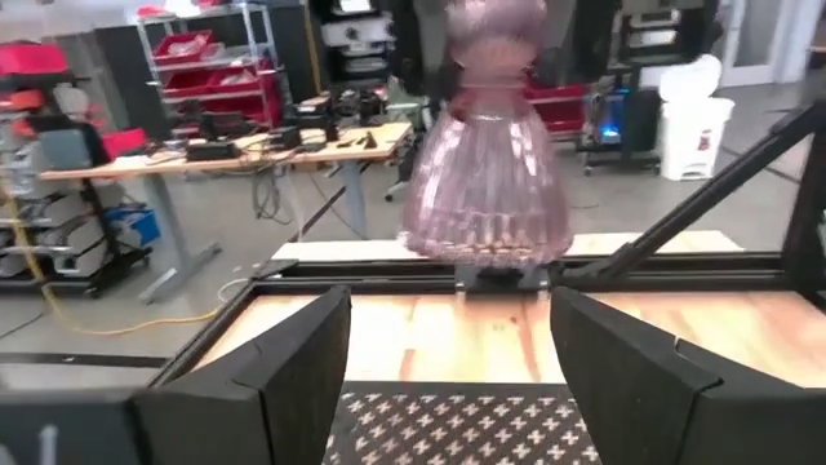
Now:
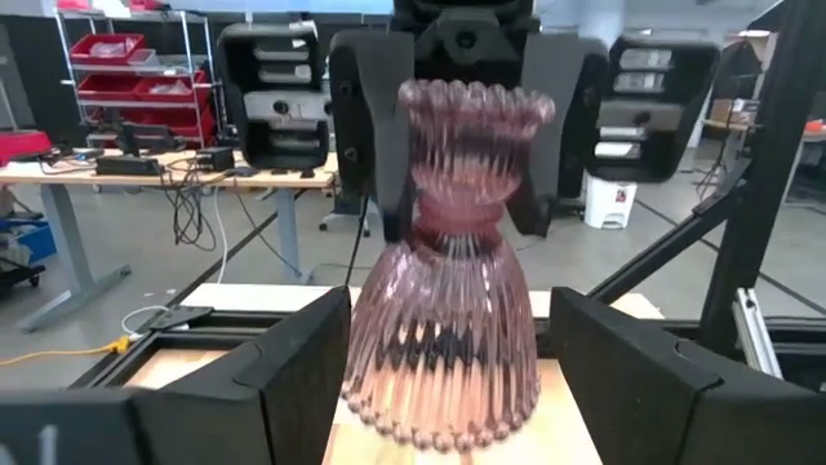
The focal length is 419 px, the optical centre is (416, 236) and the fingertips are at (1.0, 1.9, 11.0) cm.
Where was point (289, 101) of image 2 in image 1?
[357, 27]
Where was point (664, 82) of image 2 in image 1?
out of view
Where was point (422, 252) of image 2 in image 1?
[463, 118]
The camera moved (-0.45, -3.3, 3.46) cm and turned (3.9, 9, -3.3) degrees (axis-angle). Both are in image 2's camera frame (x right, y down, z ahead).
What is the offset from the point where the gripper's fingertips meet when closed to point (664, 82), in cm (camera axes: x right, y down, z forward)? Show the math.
Match in image 1: out of view, so can't triangulate
Depth by eye ≈ 16.2 cm
Right of the camera = (x - centre x) * depth / focal length = (664 - 416) * 16.2 / 419 = 9.6 cm
Down from the camera = (y - centre y) * depth / focal length = (82 - 236) * 16.2 / 419 = -6.0 cm
Offset = (right, down, depth) - fingertips = (9.6, -6.0, 16.2) - (1.0, 1.9, 11.0) = (8.6, -7.9, 5.2) cm
Would the fingertips close on that exact spot? no
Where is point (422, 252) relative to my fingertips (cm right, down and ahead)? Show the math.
Match in image 1: (463, 118)
Lens distortion: small
Corrected for the turn = (463, 118) rotated by (-3.9, -9, 3.3) degrees = (403, 150)
Shift in y = 150 - 252 = -102 px
Pixels from centre = 150 - 236 = -86 px
Depth = (focal length * move down - pixels from centre * move ahead) / shift = (419 * (-3.3) - (-86) * 3.46) / (-102) = (-1382.7 - (-297.56)) / (-102) = -1085.14 / (-102) = 10.6 cm
Right of the camera = (x - centre x) * depth / focal length = (422 - 416) * 10.6 / 419 = 0.2 cm
Down from the camera = (y - centre y) * depth / focal length = (252 - 236) * 10.6 / 419 = 0.4 cm
Offset = (right, down, depth) - fingertips = (0.2, 0.4, 10.6) - (1.0, 1.9, 11.0) = (-0.8, -1.5, -0.4) cm
Would the fingertips close on that exact spot? maybe
